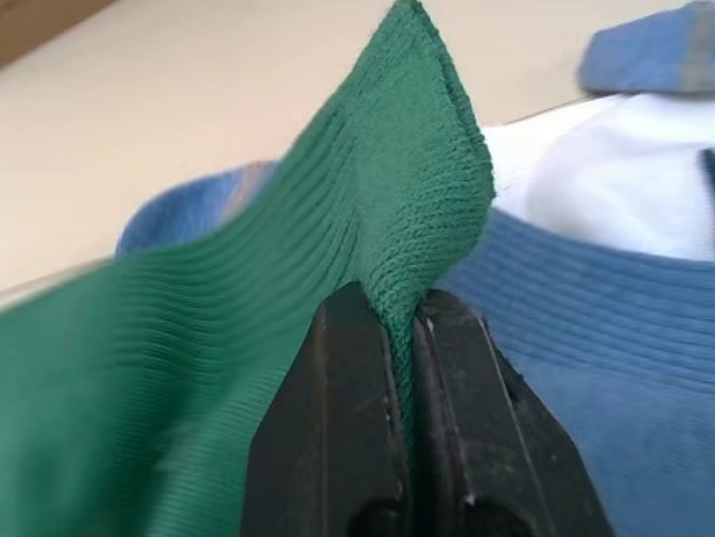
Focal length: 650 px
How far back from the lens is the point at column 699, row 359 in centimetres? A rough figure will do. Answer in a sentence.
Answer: The estimated depth of the point at column 699, row 359 from the camera is 14 cm.
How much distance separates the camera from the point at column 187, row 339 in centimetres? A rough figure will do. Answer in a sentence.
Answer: Judging by eye, the point at column 187, row 339 is 13 cm from the camera.
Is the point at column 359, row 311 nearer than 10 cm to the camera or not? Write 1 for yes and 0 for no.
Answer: 1
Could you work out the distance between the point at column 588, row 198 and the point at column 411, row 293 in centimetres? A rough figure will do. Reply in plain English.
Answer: Straight-line distance, the point at column 588, row 198 to the point at column 411, row 293: 11 cm.
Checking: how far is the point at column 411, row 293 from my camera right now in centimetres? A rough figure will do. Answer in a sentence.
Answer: The camera's distance to the point at column 411, row 293 comes out to 8 cm.
